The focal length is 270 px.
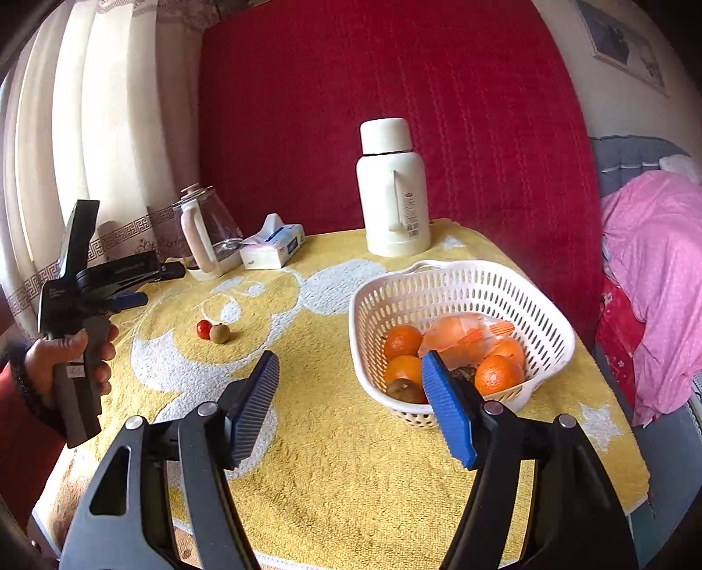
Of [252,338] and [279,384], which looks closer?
[279,384]

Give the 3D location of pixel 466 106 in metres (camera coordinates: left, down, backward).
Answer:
(-0.444, -0.681, -0.773)

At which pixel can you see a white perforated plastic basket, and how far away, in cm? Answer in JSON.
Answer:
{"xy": [544, 316], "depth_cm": 18.0}

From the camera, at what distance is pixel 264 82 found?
0.879 metres

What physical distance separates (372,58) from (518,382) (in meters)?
1.162

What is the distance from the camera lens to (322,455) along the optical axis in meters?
0.179

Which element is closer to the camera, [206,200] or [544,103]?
[206,200]

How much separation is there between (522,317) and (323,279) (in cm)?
30.3

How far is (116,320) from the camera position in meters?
0.420

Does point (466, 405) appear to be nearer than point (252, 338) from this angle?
Yes

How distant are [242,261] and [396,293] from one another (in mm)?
423

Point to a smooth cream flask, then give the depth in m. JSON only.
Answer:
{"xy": [392, 189], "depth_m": 0.388}

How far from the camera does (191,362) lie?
0.301 meters

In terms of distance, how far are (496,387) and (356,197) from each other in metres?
0.904

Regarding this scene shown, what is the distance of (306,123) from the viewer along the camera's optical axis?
91.4 centimetres

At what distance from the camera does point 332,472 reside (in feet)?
0.542

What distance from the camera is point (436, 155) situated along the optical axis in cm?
85.6

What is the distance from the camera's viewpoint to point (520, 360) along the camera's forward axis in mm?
187

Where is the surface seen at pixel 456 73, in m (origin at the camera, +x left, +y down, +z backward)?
(-0.423, -0.833, -0.735)
